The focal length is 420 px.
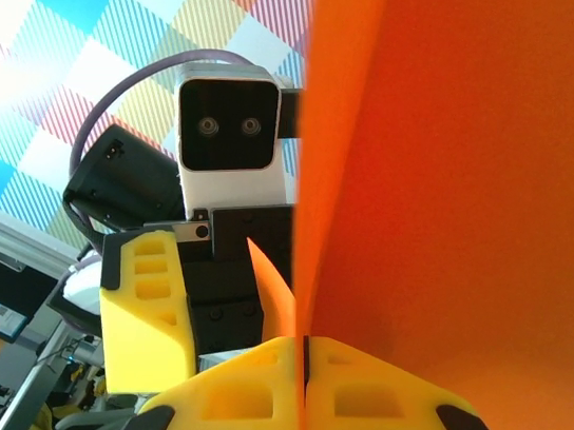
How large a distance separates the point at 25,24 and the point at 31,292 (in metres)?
0.519

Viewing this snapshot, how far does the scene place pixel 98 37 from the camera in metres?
0.605

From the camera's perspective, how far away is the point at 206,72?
0.567 feet

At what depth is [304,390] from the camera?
0.068 metres

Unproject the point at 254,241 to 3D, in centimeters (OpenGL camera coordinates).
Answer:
(-1.5, -1.3, -19.6)

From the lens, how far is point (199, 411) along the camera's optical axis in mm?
64

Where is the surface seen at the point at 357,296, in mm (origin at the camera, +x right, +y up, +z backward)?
(23, -27, -138)

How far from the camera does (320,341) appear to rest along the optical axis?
0.086m

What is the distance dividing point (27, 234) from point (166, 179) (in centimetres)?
59.7

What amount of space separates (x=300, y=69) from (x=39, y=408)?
842 millimetres

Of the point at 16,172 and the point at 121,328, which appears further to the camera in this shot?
the point at 16,172

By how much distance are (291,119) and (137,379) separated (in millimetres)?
122

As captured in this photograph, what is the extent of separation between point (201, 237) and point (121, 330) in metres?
0.075

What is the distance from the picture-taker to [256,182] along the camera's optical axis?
200 mm

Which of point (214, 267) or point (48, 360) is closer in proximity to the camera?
point (214, 267)

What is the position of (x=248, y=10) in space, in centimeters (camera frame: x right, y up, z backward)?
(-5.8, 31.0, -61.7)

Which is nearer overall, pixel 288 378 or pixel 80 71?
pixel 288 378

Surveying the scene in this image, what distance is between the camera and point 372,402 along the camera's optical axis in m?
0.072

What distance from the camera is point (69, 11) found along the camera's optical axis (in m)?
0.588

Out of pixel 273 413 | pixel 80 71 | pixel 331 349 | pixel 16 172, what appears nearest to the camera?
pixel 273 413

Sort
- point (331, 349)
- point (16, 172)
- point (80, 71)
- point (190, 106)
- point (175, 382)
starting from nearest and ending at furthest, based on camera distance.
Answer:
point (331, 349), point (175, 382), point (190, 106), point (80, 71), point (16, 172)

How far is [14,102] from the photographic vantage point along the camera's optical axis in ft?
2.081

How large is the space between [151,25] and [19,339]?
660 mm
